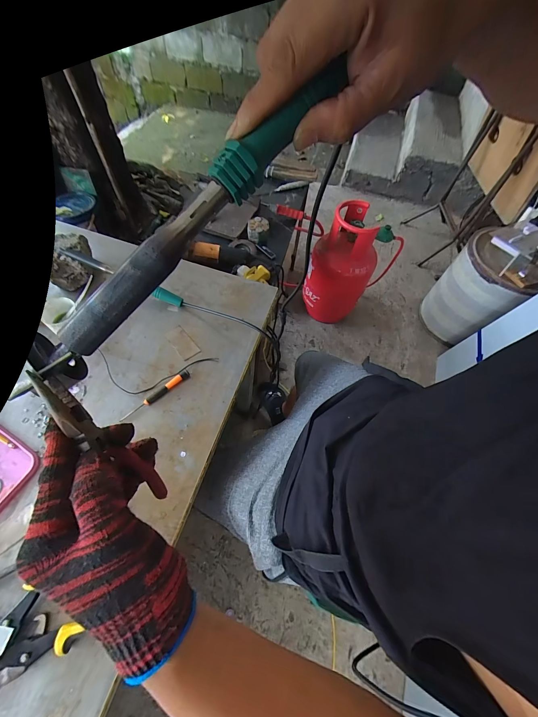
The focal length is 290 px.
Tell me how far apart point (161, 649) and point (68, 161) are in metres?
1.71

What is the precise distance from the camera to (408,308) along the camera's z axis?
68.83 inches

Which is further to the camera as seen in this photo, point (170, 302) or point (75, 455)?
point (170, 302)

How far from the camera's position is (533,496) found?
6.93 inches

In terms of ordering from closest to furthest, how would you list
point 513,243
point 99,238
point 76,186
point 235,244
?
1. point 99,238
2. point 235,244
3. point 513,243
4. point 76,186

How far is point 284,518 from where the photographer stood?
0.44 meters

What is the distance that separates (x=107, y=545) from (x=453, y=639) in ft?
0.71

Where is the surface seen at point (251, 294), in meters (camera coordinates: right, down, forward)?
(-0.040, -0.149, 0.689)

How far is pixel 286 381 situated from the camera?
1419 millimetres

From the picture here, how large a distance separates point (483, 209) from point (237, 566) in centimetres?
220.8

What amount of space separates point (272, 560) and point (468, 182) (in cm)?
276.8

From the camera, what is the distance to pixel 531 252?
117.2 centimetres

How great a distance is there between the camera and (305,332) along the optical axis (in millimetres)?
1564

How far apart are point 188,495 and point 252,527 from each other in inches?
4.53

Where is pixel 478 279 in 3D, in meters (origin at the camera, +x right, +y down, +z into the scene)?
(0.936, -0.352, 1.315)

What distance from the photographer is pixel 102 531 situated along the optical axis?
17.0 cm

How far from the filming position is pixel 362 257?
4.102 feet

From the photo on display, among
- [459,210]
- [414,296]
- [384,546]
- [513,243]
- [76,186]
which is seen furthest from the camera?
[459,210]

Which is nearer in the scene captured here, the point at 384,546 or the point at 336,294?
the point at 384,546

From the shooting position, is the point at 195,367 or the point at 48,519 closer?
the point at 48,519

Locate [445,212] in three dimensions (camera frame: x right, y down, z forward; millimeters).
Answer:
(1310, -1083, 2179)

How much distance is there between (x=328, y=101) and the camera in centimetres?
17.0

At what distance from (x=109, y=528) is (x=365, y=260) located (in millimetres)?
1317
